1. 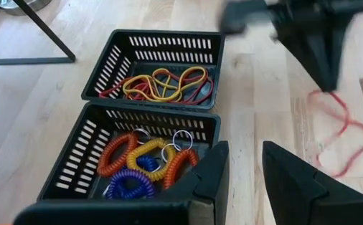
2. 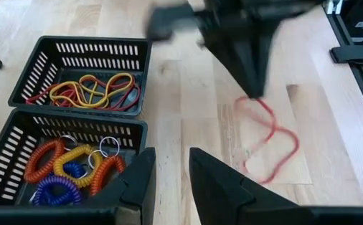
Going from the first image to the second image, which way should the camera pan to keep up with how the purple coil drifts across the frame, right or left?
Left.

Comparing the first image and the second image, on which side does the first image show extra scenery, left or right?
Left.

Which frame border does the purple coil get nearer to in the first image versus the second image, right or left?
Right.

